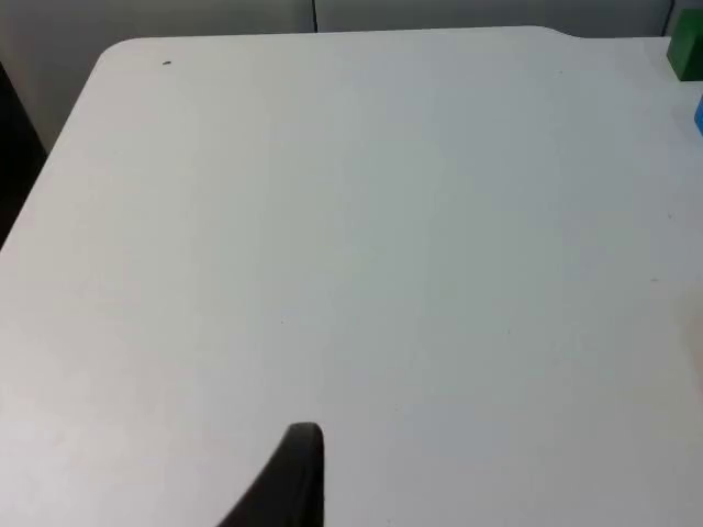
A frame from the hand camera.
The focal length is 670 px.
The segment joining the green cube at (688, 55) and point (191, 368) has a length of 54.9 cm.
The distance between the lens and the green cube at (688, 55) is 65.8 cm.
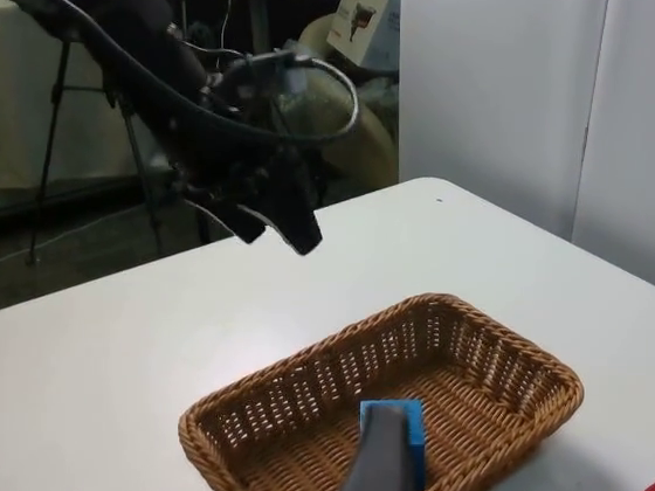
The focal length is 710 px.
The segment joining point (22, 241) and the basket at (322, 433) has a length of 223.2 cm.
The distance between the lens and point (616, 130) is 88.9 cm.
